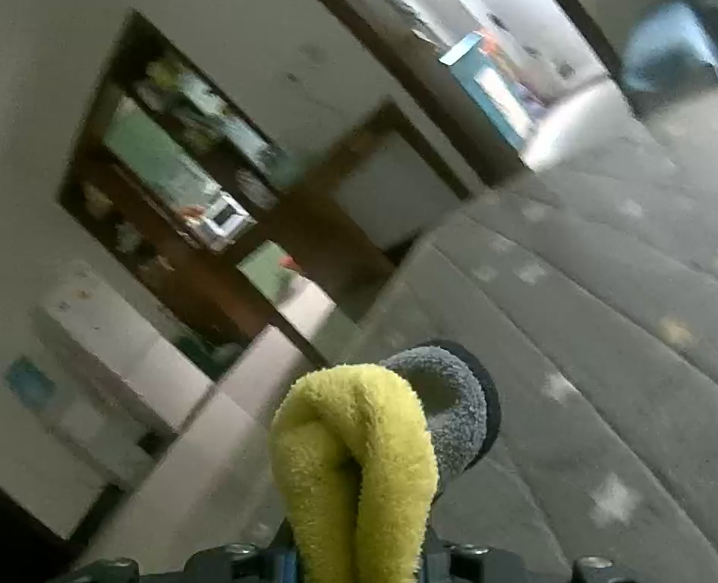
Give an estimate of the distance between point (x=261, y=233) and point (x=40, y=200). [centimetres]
It's about 257 cm.
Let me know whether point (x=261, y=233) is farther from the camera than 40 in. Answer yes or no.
Yes.
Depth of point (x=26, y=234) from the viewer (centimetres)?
The camera is 376 cm from point (x=26, y=234).
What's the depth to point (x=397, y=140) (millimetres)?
2484 mm from the camera.
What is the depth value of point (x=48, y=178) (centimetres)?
388 cm.
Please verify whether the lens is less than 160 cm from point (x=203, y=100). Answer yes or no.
No.
